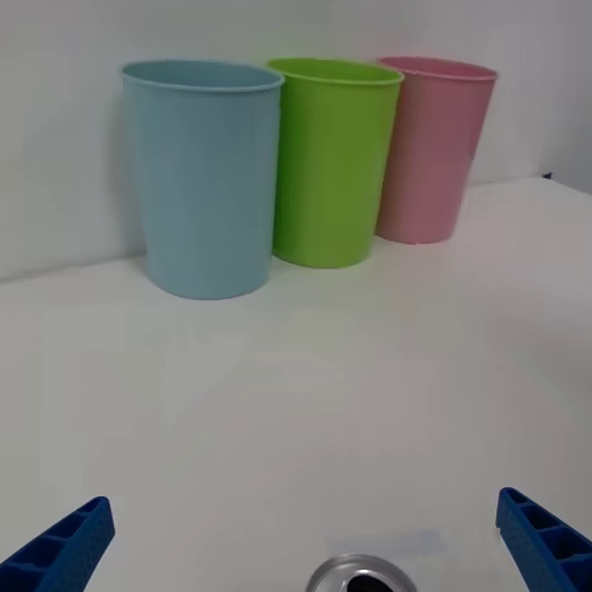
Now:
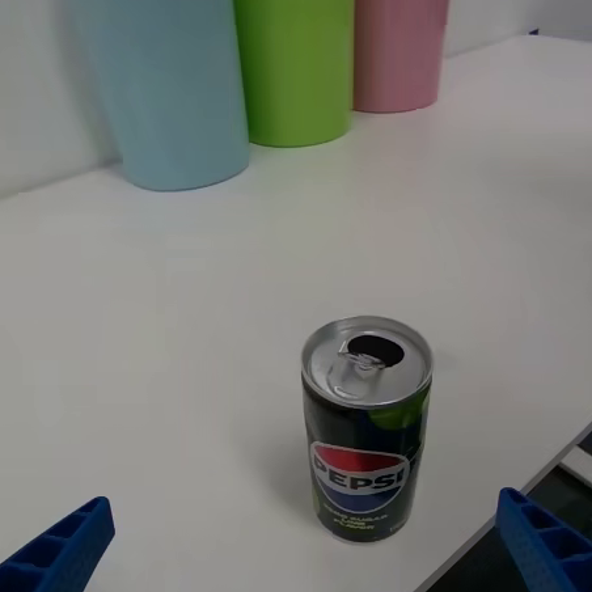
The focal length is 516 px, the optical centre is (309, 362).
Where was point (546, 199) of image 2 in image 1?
[547, 367]
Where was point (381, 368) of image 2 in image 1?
out of view
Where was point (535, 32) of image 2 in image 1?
[548, 176]
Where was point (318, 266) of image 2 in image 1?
[324, 411]
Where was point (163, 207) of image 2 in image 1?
[181, 314]
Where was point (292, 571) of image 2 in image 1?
out of view
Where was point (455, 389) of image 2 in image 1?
[440, 581]
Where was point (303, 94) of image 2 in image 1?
[331, 223]
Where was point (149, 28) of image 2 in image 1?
[199, 160]
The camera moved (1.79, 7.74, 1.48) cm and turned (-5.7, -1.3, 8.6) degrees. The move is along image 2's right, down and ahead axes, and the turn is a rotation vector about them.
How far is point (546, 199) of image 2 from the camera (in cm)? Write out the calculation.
In image 1: (547, 367)
Lens distortion: small
Without the rotation = (547, 367) rotated by (5.7, 1.3, -8.6) degrees = (557, 278)
Parallax in y = 278 - 199 = 79 px
Pixels from centre = 278 - 362 = -84 px
Depth = (focal length * move down - pixels from centre * move ahead) / parallax = (516 * 7.74 - (-84) * 1.48) / 79 = (3993.84 - (-124.32)) / 79 = 4118.16 / 79 = 52.1 cm
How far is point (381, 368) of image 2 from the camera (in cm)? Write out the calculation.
In image 1: out of view, so can't triangulate
Depth by eye ~ 20.5 cm
